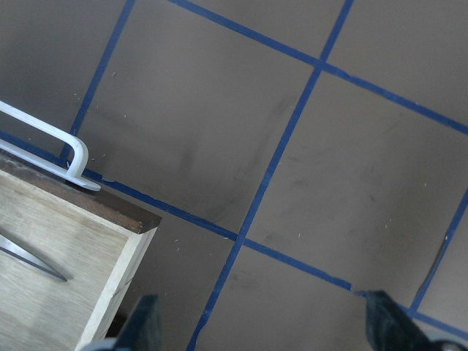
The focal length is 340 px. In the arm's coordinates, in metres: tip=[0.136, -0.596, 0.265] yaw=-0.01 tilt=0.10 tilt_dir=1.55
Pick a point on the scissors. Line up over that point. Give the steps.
Scissors: at (9, 246)
Where the gripper would land: (247, 222)
Gap right in the picture: about -0.219 m
Gap up in the picture: about -0.001 m
Picture right, in the arm's axes = (cos(yaw), sin(yaw)) = (cos(-0.01), sin(-0.01)) = (1.000, -0.010)
Picture up, in the arm's axes = (-sin(yaw), cos(yaw)) = (0.010, 1.000)
Move = gap right * picture right + gap up * picture up = -0.219 * (1.000, -0.010) + (-0.001) * (0.010, 1.000) = (-0.219, 0.001) m
Goal = tip + move = (0.136, -0.596) + (-0.219, 0.001) = (-0.083, -0.595) m
Length of the move = sqrt((-0.219)^2 + 0.001^2) = 0.219 m
Lined up already (within 0.02 m)? 0.219 >= 0.02, so no
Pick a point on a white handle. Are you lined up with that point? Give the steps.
White handle: at (72, 175)
Where the gripper would land: (247, 222)
Gap right in the picture: about -0.146 m
Gap up in the picture: about 0.062 m
Picture right, in the arm's axes = (cos(yaw), sin(yaw)) = (cos(-0.01), sin(-0.01)) = (1.000, -0.010)
Picture up, in the arm's axes = (-sin(yaw), cos(yaw)) = (0.010, 1.000)
Move = gap right * picture right + gap up * picture up = -0.146 * (1.000, -0.010) + 0.062 * (0.010, 1.000) = (-0.145, 0.063) m
Goal = tip + move = (0.136, -0.596) + (-0.145, 0.063) = (-0.009, -0.533) m
Length of the move = sqrt((-0.145)^2 + 0.063^2) = 0.158 m
Lined up (within 0.02 m)? 0.158 >= 0.02, so no
